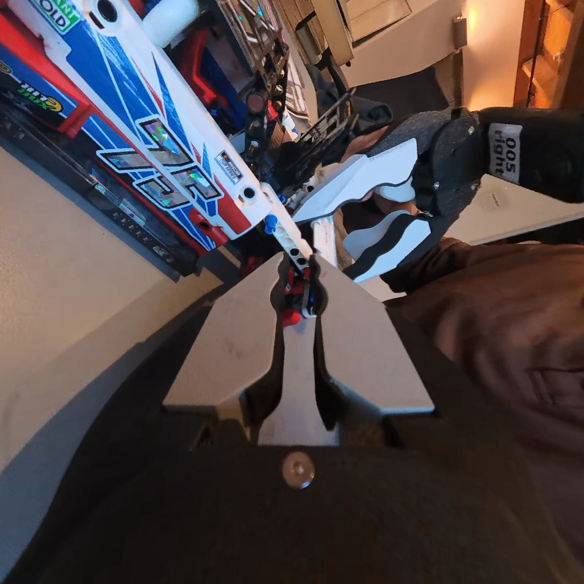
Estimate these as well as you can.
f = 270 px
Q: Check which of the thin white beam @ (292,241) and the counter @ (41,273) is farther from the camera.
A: The thin white beam.
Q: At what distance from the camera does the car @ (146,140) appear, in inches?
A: About 3.7 inches from the camera.
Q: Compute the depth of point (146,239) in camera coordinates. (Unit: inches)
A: Somewhere near 4.4 inches.
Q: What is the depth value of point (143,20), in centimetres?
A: Around 8.1 centimetres.
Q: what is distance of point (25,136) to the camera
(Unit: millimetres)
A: Estimated at 84 millimetres.
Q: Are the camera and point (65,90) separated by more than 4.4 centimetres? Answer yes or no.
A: Yes.
